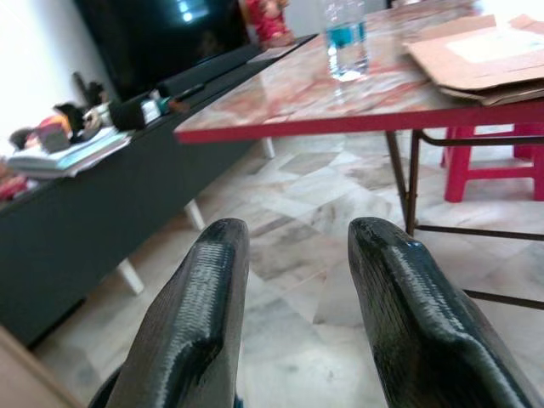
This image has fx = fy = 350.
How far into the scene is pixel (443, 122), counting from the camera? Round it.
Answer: 13 in.
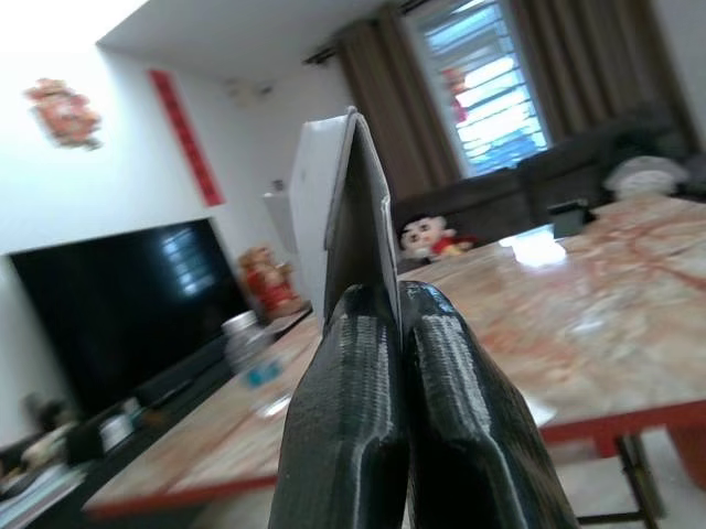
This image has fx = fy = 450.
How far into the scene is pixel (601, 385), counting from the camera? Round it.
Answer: 14 in.
